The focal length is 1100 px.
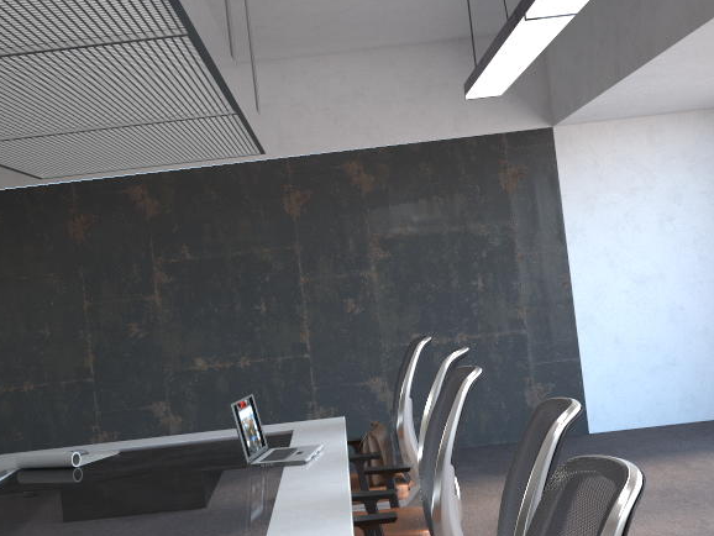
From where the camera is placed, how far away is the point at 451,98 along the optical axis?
9077 millimetres

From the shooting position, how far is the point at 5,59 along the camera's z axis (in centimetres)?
340

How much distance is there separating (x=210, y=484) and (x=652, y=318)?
562 centimetres

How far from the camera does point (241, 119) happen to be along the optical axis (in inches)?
199

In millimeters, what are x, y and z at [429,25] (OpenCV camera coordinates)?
(554, -1866, 8402)

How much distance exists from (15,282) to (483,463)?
4.07 m

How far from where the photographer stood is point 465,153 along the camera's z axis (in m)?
9.08

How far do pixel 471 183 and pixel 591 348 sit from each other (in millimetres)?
1678

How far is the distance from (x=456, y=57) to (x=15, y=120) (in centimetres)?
521

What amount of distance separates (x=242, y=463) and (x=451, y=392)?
149 centimetres

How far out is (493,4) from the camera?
7.95 meters

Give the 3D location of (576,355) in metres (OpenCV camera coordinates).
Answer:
(1.80, 0.71, 9.09)

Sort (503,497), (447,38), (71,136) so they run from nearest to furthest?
(503,497), (71,136), (447,38)

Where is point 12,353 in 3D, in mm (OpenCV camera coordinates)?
(-2846, 710, 8987)

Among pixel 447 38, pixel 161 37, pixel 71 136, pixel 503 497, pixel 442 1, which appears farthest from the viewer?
pixel 447 38

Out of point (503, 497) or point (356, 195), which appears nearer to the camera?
point (503, 497)

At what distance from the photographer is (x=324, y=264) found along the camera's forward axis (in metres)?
9.04

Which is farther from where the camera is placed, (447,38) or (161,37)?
(447,38)

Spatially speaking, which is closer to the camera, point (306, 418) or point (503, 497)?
point (503, 497)

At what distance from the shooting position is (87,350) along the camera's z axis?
9000 millimetres

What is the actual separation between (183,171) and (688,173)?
417 cm

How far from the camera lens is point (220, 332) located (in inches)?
355

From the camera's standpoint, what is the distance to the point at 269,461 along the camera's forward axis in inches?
183
